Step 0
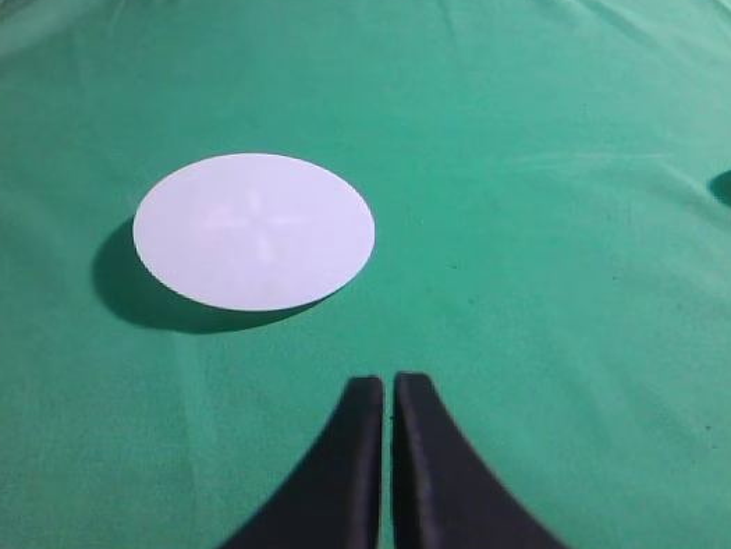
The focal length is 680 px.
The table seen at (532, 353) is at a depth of 0.291 m.
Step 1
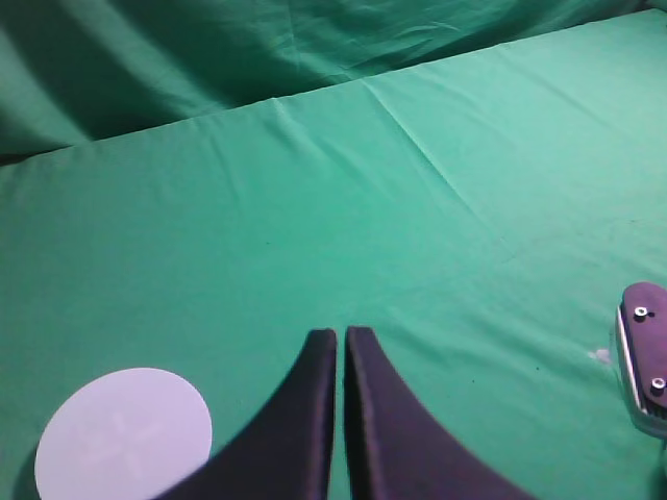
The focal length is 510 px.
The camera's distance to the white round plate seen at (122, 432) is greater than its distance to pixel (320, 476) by 0.315 m.
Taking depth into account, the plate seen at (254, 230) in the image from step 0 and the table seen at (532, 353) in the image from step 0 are 0.150 m apart.
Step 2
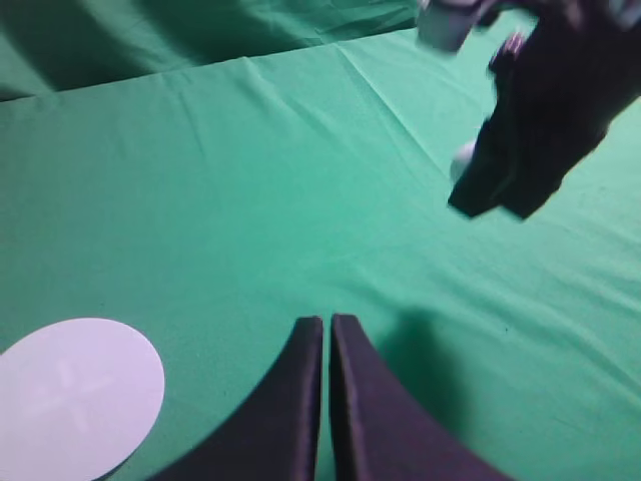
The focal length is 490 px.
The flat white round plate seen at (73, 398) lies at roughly 0.336 m from the camera.
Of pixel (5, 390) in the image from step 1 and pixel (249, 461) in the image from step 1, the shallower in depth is pixel (249, 461) in the image from step 1.
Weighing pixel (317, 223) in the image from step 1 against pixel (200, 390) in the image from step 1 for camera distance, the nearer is pixel (200, 390) in the image from step 1.
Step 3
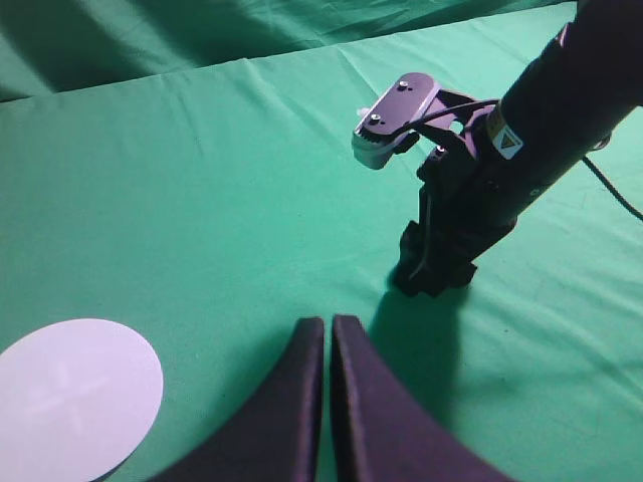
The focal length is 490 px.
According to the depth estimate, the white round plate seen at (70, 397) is 0.337 m from the camera.
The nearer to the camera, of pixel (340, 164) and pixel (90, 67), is pixel (340, 164).
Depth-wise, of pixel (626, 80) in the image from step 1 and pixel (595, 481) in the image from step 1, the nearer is pixel (595, 481) in the image from step 1.
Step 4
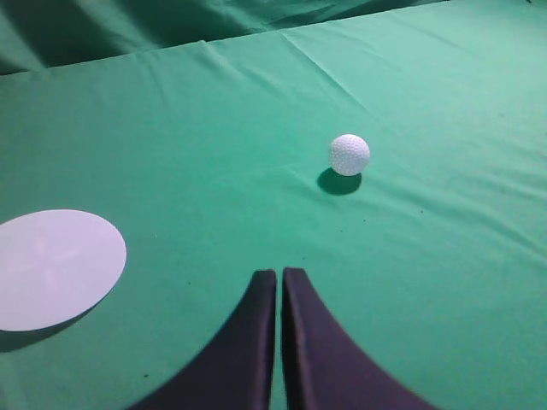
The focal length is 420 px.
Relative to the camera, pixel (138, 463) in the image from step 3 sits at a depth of 0.315 m.
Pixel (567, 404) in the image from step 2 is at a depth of 0.343 m.
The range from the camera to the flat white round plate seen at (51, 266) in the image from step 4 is 0.331 m.
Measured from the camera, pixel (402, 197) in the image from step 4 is 0.392 m away.
